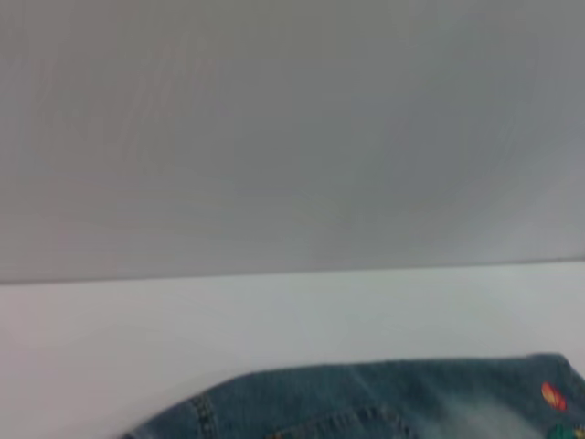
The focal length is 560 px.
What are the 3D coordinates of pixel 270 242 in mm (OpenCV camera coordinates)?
(-14, 17, 469)

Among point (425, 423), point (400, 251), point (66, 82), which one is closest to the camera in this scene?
point (66, 82)

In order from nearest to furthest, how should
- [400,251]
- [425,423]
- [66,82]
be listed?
[66,82]
[425,423]
[400,251]

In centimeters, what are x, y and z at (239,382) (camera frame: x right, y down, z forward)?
(-3.0, 10.4, 36.1)

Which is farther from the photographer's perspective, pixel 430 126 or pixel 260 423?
pixel 430 126

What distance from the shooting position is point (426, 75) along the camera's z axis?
0.42 meters

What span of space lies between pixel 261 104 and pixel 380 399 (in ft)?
0.74

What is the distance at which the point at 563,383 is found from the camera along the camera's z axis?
0.53 metres

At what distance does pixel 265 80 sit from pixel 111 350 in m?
0.20

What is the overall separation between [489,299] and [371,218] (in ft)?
0.60

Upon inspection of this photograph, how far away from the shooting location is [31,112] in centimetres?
30.5

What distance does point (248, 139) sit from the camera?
38.5cm

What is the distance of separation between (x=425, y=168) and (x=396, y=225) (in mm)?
66

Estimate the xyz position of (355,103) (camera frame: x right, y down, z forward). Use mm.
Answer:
(50, -87, 410)

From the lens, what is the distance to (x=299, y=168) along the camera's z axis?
427 millimetres

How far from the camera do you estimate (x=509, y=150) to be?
54.4 cm

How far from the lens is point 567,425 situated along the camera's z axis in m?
0.48

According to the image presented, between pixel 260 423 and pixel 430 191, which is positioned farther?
pixel 430 191

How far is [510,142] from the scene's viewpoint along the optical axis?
535 millimetres

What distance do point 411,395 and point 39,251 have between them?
0.28 m

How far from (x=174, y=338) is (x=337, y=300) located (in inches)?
6.32

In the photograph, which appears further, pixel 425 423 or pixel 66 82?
pixel 425 423

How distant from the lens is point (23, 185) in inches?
13.04
